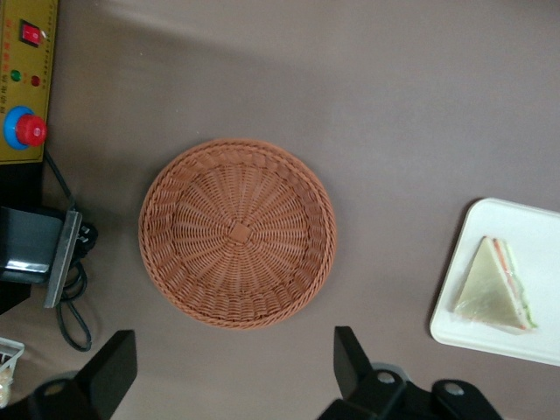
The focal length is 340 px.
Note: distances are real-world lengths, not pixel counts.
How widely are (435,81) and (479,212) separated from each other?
22.4 cm

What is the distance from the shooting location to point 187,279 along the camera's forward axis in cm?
55.1

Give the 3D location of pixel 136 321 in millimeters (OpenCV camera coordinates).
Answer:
(-253, 186, 588)

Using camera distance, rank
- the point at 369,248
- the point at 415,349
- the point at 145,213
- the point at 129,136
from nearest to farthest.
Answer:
the point at 145,213, the point at 129,136, the point at 369,248, the point at 415,349

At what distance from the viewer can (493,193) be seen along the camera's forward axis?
55.5cm

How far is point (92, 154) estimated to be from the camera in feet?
1.741

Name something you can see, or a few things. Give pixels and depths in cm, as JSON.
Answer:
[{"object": "yellow control box", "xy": [26, 79], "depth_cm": 44.9}]

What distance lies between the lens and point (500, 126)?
53.3 cm

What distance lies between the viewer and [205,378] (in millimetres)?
612

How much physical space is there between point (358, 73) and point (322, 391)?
0.552 m

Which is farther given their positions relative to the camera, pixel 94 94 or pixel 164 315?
pixel 164 315

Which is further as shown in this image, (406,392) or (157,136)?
(157,136)

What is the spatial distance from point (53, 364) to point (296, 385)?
0.439 m

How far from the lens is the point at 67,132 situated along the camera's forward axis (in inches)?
20.61

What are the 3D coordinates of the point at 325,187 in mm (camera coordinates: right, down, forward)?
(70, -43, 548)

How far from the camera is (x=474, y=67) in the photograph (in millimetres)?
516

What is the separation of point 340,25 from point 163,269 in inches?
17.91

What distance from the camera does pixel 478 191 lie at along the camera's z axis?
1.816ft
